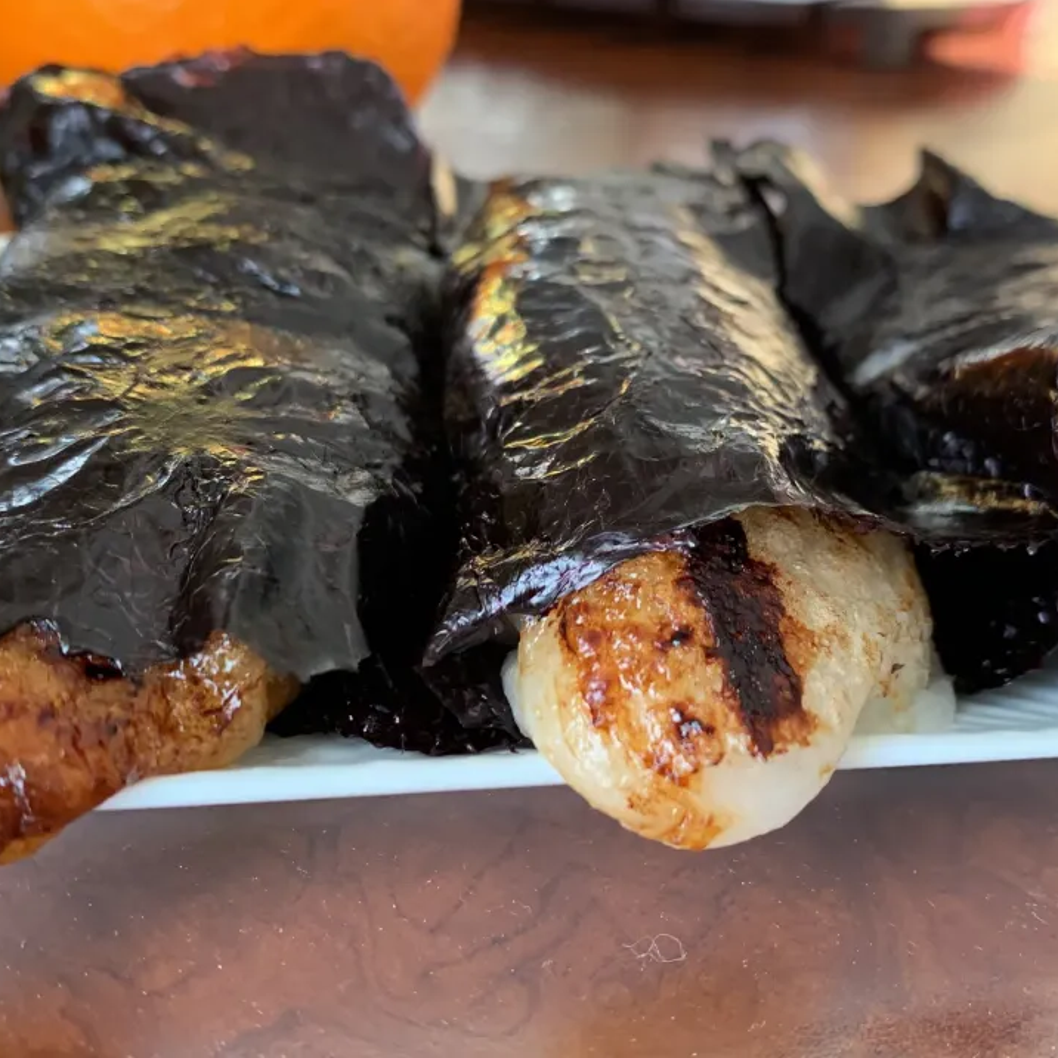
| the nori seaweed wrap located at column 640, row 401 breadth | 0.051m. |
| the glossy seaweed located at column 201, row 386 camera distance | 0.170m. |
